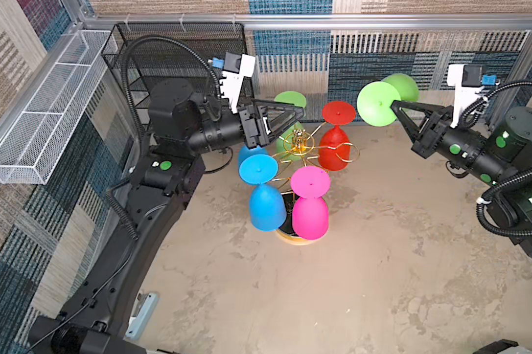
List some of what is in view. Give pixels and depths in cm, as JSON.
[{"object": "pink wine glass", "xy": [310, 218], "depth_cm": 77.3}]
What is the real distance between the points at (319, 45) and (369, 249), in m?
0.574
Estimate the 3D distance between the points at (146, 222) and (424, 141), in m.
0.404
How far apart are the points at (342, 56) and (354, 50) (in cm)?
3.7
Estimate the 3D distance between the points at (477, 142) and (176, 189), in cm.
43.1
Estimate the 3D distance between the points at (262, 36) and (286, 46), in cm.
7.3
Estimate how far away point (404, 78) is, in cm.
72.2
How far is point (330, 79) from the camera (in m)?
1.145
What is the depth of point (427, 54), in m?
1.076
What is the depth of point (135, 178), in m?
0.507
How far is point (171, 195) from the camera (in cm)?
49.5
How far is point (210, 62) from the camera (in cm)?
55.9
